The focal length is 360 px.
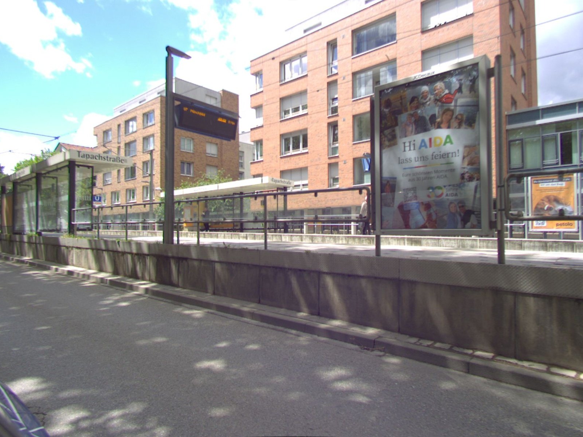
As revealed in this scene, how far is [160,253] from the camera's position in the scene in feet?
25.7

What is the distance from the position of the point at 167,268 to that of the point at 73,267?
546 cm

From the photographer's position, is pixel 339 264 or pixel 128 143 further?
pixel 128 143

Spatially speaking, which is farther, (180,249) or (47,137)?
(47,137)

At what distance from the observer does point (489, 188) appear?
3.71 m

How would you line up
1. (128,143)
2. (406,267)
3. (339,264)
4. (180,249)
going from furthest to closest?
(128,143)
(180,249)
(339,264)
(406,267)

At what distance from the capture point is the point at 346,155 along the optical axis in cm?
2392

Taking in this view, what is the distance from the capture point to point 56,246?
1230 centimetres

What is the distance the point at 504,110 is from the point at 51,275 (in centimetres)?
1189

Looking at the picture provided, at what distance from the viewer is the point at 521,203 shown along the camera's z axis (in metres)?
3.53

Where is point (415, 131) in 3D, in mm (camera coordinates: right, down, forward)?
(1463, -998, 4259)

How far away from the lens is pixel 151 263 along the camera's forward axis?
806 cm

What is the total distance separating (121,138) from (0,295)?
43960 mm

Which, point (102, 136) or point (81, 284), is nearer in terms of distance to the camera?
point (81, 284)

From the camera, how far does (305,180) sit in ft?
87.0

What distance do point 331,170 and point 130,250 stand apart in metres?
18.0

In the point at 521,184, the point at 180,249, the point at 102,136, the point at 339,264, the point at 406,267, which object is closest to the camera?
the point at 521,184

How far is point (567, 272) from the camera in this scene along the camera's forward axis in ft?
10.4

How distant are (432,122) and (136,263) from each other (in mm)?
7208

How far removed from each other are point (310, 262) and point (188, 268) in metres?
3.05

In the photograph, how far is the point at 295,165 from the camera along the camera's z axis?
2684 cm

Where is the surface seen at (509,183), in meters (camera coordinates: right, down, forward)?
(2.19, -0.34, 3.63)

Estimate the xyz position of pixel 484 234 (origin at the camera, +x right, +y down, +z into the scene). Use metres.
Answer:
(2.00, 0.16, 3.74)
